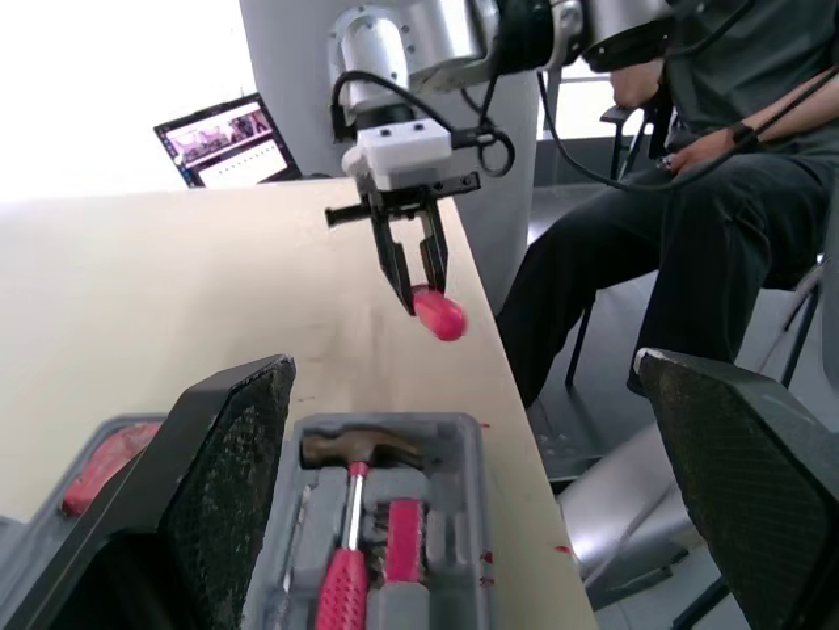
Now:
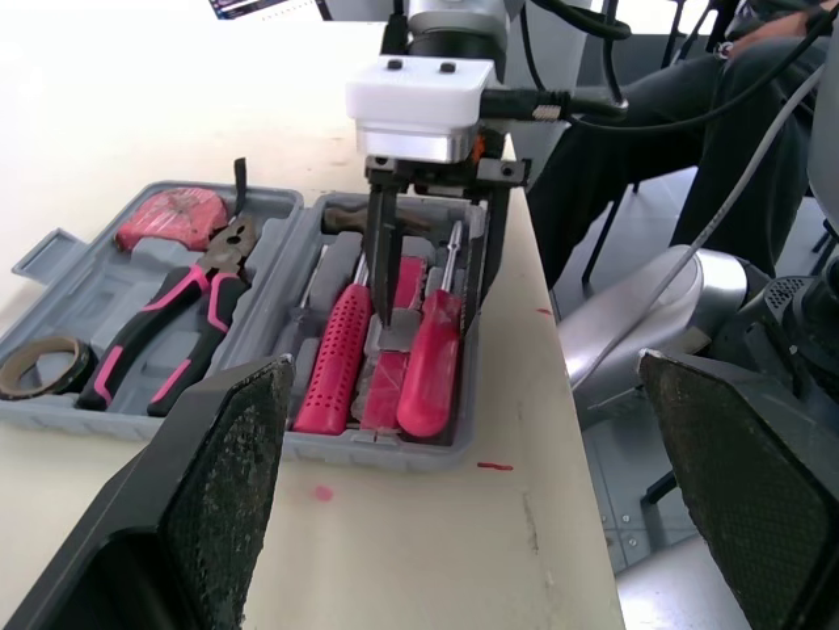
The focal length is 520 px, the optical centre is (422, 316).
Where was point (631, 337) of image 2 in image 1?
[653, 517]
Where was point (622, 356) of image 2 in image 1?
[645, 537]
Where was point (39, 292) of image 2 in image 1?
out of view
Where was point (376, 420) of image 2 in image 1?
out of view
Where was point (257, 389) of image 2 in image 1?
on the gripper
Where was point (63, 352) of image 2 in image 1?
out of view
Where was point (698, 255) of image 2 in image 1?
hidden
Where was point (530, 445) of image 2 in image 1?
out of view
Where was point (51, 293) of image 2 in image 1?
out of view
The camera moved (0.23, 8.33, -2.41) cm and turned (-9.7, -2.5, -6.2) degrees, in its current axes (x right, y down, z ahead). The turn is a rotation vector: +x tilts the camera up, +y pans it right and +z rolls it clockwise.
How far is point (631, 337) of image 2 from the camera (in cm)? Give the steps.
Match in image 1: (653, 517)
Lens distortion: small
Without the rotation = (653, 517) rotated by (9.7, 2.5, 6.2) degrees = (650, 448)
Shift in y = 448 - 337 = 111 px
Pixels from centre = 448 - 316 = 132 px
Depth = (focal length · move down - pixels from centre · move ahead) / shift = (520 · 8.33 - 132 · (-2.41)) / 111 = (4331.6 - (-318.12)) / 111 = 4649.72 / 111 = 41.9 cm
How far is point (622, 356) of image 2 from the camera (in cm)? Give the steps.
Match in image 1: (645, 537)
Lens distortion: small
Without the rotation = (645, 537) rotated by (9.7, 2.5, 6.2) degrees = (639, 465)
Shift in y = 465 - 356 = 109 px
Pixels from centre = 465 - 316 = 149 px
Depth = (focal length · move down - pixels from centre · move ahead) / shift = (520 · 8.33 - 149 · (-2.41)) / 109 = (4331.6 - (-359.09)) / 109 = 4690.69 / 109 = 43.0 cm
